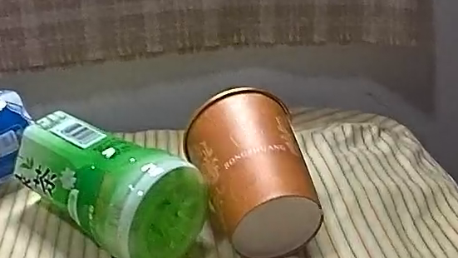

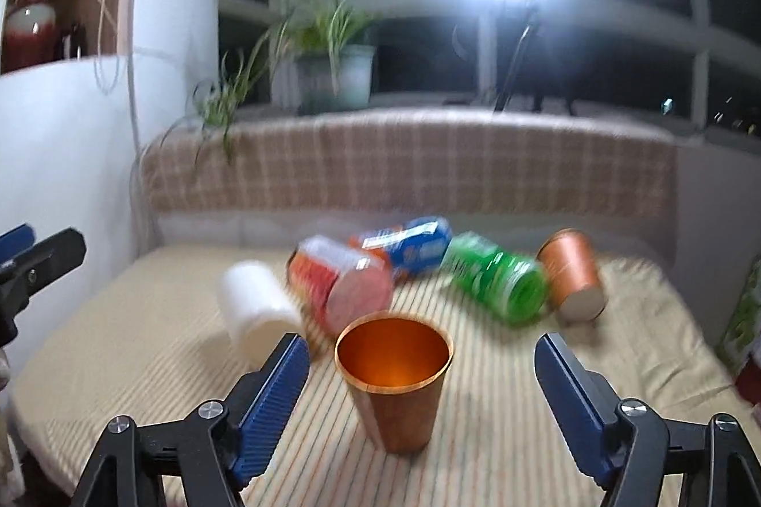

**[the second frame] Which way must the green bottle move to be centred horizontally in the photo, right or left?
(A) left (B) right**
(A)

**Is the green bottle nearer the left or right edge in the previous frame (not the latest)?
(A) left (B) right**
(A)

